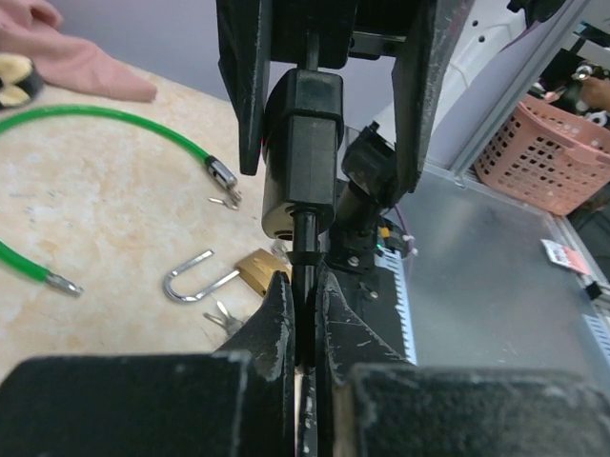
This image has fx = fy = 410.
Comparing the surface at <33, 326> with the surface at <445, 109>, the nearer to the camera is the surface at <33, 326>.
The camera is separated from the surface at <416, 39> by 15 cm.
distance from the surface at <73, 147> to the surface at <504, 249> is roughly 70 cm
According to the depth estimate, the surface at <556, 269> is 74 cm from the camera.
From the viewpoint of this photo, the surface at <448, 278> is 61 cm away.
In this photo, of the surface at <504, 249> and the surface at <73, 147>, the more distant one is the surface at <504, 249>.
